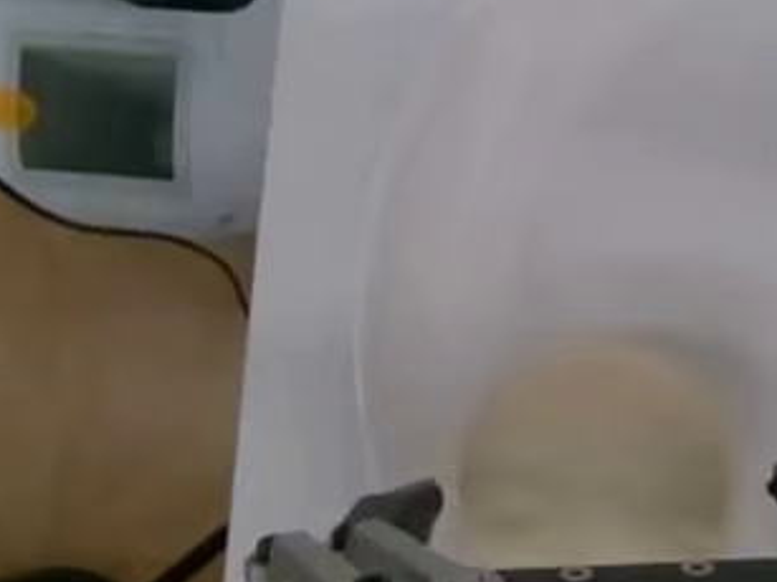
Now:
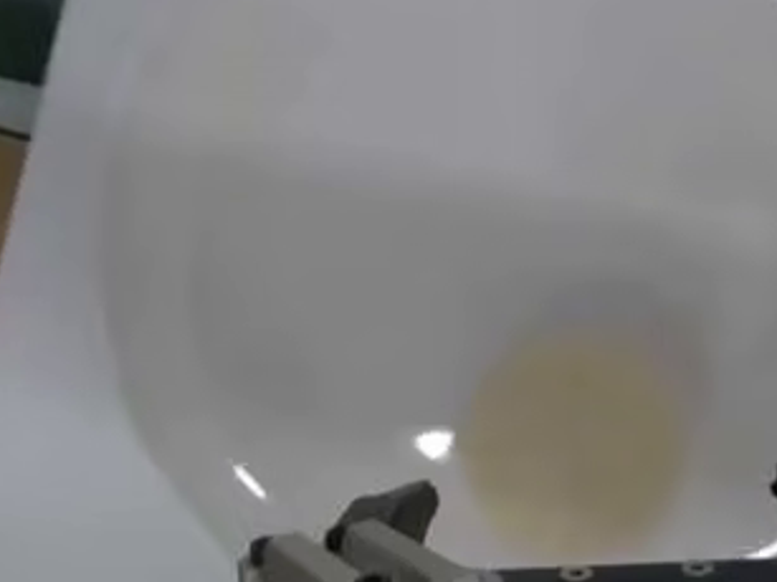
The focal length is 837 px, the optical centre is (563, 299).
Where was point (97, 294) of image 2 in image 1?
[362, 465]
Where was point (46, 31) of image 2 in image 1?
[161, 123]
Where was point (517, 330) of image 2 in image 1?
out of view
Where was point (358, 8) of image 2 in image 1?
[623, 87]
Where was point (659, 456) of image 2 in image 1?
out of view
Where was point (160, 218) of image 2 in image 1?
[427, 370]
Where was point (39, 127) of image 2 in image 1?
[267, 277]
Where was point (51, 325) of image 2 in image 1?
[313, 505]
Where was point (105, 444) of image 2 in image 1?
out of view
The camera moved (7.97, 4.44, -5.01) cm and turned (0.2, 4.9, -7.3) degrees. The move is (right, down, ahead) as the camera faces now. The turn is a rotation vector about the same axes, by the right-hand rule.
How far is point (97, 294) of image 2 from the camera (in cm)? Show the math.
Match in image 1: (362, 465)
Lens distortion: small
With the camera's turn undone = (362, 465) rotated by (-0.2, -4.9, 7.3) degrees = (264, 440)
Parallax in x = 264 − 97 = 167 px
Pixels from centre = 264 − 563 = -299 px
Depth = (focal length × move right − pixels from centre × move ahead) ÷ parallax = (837 × 7.97 − (-299) × (-5.01)) ÷ 167 = (6670.89 − 1497.99) ÷ 167 = 5172.9 ÷ 167 = 31.0 cm
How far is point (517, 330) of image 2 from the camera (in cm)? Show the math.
Match in image 1: out of view, so can't triangulate
Depth by eye ≈ 31.1 cm
